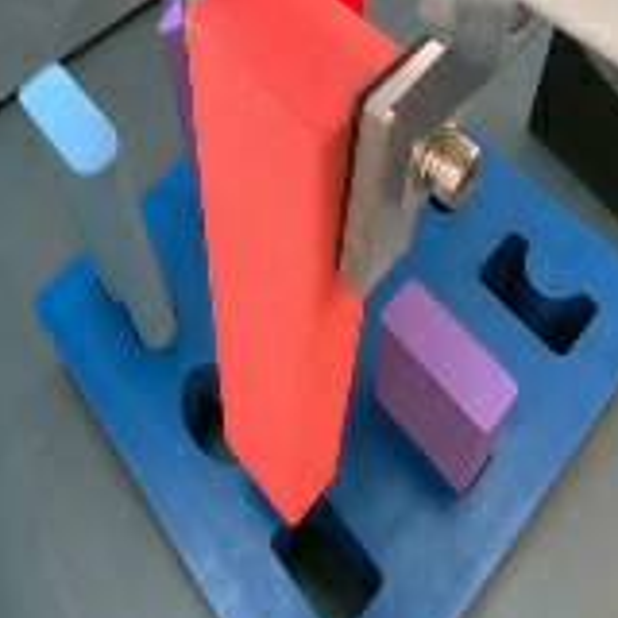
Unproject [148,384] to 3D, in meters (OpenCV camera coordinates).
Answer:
(-0.079, 0.028, 0.292)

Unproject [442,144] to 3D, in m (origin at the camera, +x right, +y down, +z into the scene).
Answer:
(0.025, -0.024, 0.118)

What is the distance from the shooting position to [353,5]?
30.0cm

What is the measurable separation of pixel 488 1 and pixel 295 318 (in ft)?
0.234

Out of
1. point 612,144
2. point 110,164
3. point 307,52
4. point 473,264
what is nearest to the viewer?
point 307,52

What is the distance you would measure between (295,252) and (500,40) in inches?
2.11

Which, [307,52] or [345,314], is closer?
[307,52]

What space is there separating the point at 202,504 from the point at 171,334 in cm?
6.8

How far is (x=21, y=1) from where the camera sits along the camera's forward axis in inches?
17.23

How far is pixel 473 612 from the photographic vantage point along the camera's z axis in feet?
0.966

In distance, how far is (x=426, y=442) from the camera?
264 millimetres

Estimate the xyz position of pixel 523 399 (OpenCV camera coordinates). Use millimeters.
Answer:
(97, 31, 283)

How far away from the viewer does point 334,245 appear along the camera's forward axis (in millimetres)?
137

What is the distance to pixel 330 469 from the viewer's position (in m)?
0.233

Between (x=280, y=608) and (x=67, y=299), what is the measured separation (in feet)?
0.540

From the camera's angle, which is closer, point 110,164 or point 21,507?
point 110,164

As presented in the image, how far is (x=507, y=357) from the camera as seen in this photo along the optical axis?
29.2 centimetres

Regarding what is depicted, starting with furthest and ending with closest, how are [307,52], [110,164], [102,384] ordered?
[102,384] → [110,164] → [307,52]

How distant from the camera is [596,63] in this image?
0.354 m

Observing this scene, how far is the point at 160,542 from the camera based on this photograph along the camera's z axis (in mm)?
311

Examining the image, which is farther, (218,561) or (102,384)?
(102,384)

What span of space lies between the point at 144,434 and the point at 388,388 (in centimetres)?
11.4
